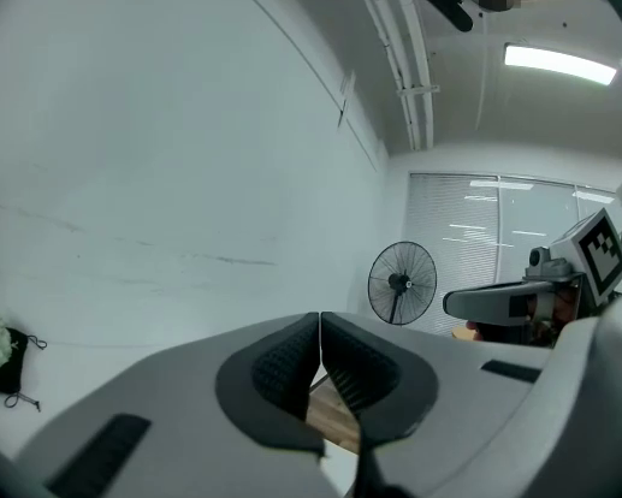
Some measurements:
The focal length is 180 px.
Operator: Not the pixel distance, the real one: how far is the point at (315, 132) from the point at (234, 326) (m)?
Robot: 1.0 m
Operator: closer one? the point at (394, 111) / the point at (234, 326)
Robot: The point at (234, 326)
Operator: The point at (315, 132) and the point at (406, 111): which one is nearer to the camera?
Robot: The point at (315, 132)
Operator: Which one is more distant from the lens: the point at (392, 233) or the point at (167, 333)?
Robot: The point at (392, 233)
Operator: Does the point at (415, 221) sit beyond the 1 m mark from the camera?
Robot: Yes
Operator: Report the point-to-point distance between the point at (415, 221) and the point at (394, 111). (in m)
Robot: 1.7 m
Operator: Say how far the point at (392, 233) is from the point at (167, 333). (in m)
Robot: 2.1 m
